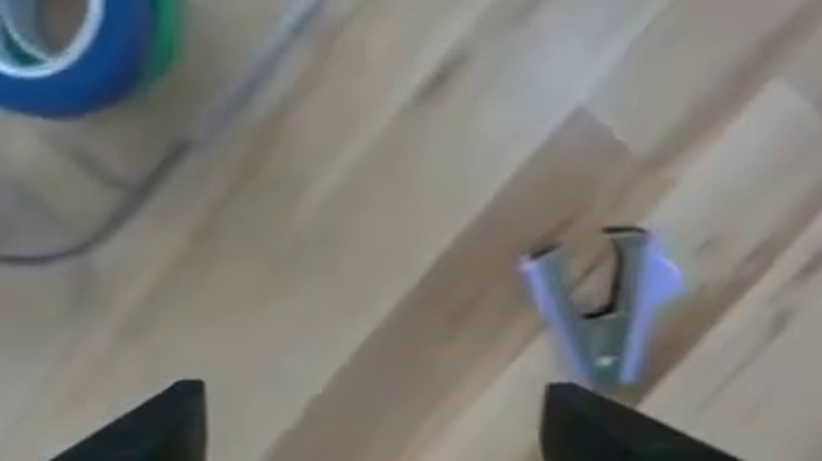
Question: Lateral avoidance of the lilac-handled staple remover: which direction should the gripper move?
Answer: left

Question: Will the fingertips stop short of the lilac-handled staple remover if the gripper is pushed forward 60 mm?
Answer: yep

